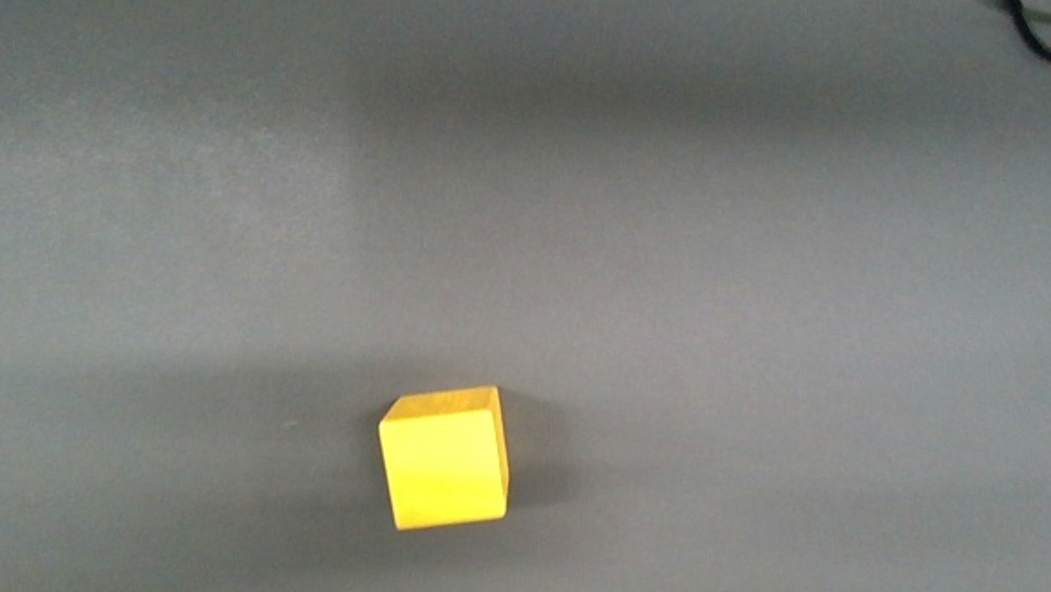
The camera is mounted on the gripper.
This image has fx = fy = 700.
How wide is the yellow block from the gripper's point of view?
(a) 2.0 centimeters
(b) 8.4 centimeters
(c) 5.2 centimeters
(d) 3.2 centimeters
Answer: (c)
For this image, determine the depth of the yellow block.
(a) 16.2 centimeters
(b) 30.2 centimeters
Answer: (b)
